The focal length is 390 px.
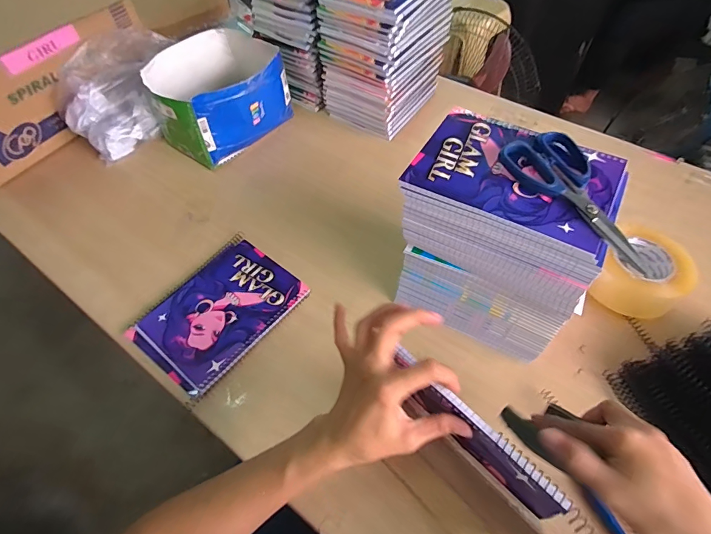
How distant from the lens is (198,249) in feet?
2.119

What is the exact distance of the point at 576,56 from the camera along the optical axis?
1928mm

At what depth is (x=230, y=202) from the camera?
2.315 feet

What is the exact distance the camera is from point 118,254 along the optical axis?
24.51 inches

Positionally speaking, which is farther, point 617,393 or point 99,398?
point 99,398

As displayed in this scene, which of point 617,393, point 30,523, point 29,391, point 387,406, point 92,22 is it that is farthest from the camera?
point 29,391

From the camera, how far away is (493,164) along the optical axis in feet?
1.364

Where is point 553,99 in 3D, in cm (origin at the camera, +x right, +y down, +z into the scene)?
(107.3, -90.9, 211.3)

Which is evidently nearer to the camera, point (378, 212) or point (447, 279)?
point (447, 279)

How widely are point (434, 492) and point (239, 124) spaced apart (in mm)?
657

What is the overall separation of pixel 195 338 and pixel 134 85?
1.851 feet

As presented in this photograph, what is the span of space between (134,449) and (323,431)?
162.9cm

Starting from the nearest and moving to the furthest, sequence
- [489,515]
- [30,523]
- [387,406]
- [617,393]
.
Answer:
1. [387,406]
2. [489,515]
3. [617,393]
4. [30,523]

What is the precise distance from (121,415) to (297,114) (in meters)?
1.504

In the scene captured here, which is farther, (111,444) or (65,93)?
(111,444)

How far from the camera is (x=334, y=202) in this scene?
0.713 meters

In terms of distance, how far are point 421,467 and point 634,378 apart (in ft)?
0.965

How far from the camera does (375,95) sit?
723 millimetres

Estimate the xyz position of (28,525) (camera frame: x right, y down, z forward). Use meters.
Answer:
(-1.230, 0.974, 1.469)

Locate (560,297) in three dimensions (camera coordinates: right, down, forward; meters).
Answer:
(0.210, 0.031, 0.398)

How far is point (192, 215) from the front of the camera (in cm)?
68.6

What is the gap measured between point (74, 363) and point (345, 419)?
1881 millimetres

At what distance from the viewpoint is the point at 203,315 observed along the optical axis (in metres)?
0.554
